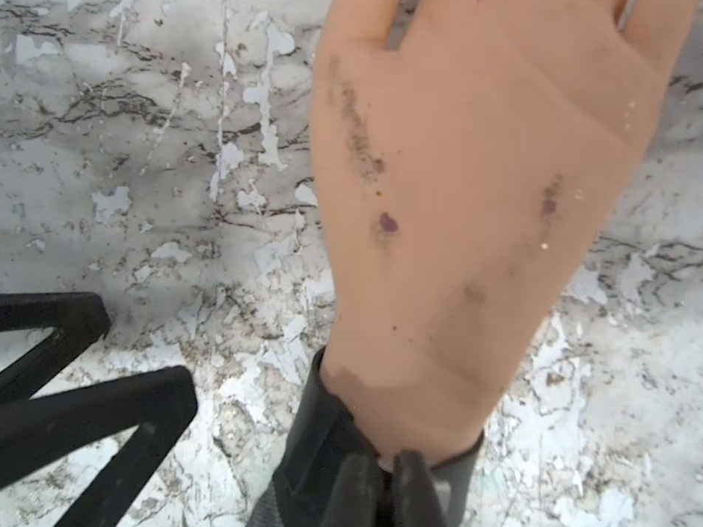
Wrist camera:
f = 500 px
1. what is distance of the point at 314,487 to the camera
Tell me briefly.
Maybe 124mm.
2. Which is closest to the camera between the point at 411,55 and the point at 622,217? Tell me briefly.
The point at 411,55 is nearer.
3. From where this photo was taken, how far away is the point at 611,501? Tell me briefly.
165mm or so.
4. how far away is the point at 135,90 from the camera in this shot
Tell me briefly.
It's roughly 173mm from the lens.
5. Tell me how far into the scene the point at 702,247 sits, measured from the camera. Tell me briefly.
Close to 147mm.
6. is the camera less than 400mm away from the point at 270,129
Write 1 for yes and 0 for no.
1
